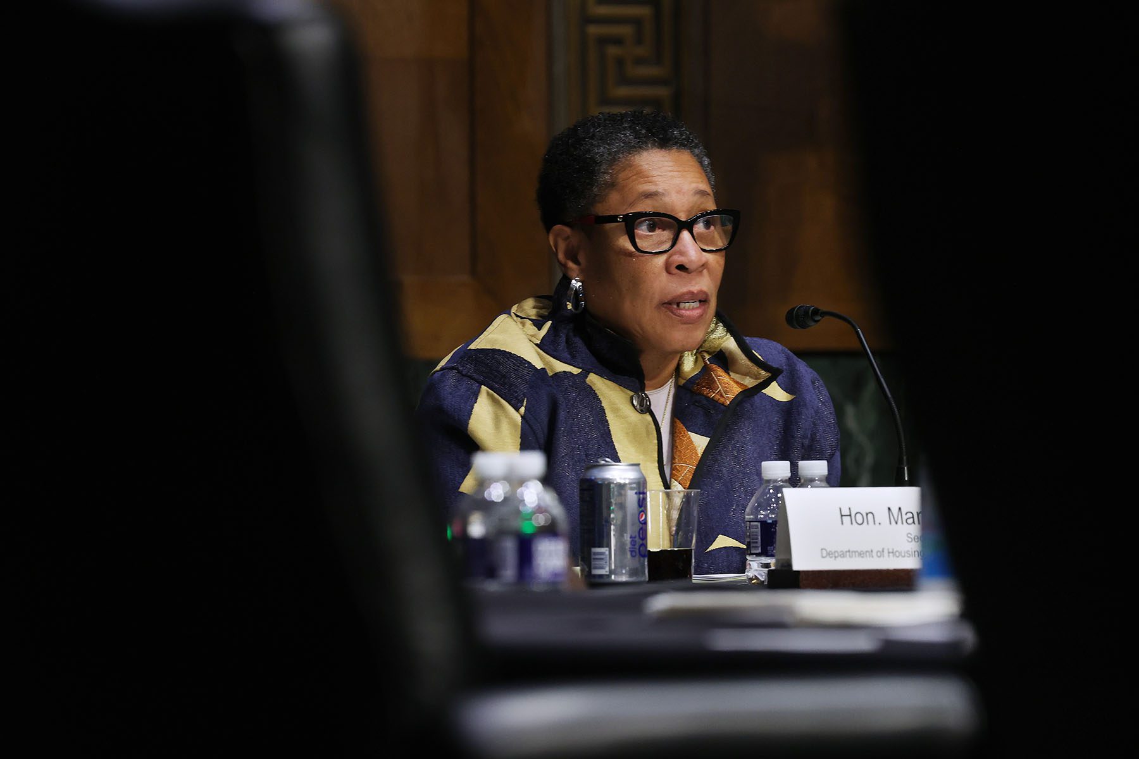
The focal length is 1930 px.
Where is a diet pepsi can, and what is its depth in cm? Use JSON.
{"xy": [613, 524], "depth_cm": 177.5}
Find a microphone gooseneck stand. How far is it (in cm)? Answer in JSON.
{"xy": [814, 319], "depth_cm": 215.5}
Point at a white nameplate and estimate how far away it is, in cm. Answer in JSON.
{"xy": [854, 527], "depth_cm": 176.5}
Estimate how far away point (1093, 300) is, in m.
1.17
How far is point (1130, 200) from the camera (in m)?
1.17
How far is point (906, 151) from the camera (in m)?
1.17
